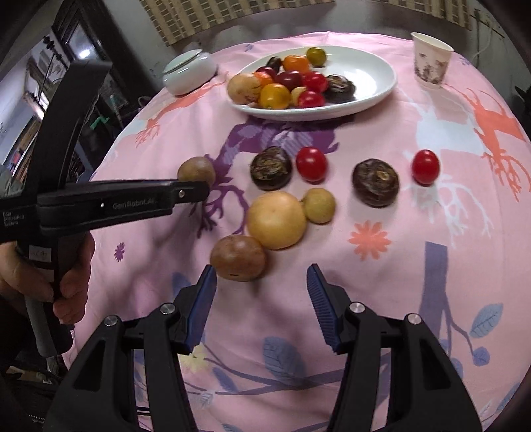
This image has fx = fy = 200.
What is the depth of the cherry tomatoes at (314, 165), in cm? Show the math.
Physical size ≈ 2.9 cm
Endpoints: (295, 165), (328, 165)
Size in the image = 328 - 295 = 33 px
Distance = focal length * physical size / size in the image = 200 * 2.9 / 33 = 17.6 cm
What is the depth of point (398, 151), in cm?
16.8
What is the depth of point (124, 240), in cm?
23.2
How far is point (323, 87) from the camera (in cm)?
19.4
